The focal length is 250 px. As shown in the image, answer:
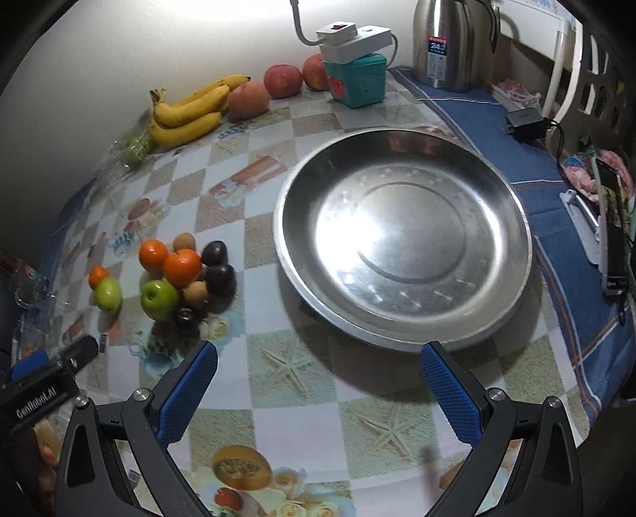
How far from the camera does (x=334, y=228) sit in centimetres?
22.2

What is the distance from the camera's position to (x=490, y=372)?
14.4 cm

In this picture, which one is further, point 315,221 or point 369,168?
point 369,168

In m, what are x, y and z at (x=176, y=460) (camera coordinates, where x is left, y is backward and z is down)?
(0.129, -0.145, 0.171)

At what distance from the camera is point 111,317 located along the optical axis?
22.7 centimetres

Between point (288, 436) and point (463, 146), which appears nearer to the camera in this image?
point (288, 436)

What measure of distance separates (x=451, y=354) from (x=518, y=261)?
3.95 inches

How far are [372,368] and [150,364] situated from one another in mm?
212

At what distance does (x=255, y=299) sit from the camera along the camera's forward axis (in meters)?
0.206

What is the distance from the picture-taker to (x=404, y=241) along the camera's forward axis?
0.206 m

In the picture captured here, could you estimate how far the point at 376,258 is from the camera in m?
0.203

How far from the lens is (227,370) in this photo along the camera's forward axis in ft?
0.596

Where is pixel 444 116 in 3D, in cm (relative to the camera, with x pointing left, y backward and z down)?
(-20.0, -28.4, -24.6)

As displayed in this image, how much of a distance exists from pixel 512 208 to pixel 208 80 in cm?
57.7

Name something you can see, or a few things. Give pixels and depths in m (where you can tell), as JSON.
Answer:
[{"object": "round stainless-steel dish", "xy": [401, 255], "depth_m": 0.201}, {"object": "steel thermos jug", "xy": [441, 44]}, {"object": "teal box", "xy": [357, 80], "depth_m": 0.267}]

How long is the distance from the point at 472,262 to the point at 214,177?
31.9 cm

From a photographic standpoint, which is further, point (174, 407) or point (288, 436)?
point (288, 436)

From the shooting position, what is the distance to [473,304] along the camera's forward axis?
0.167 meters
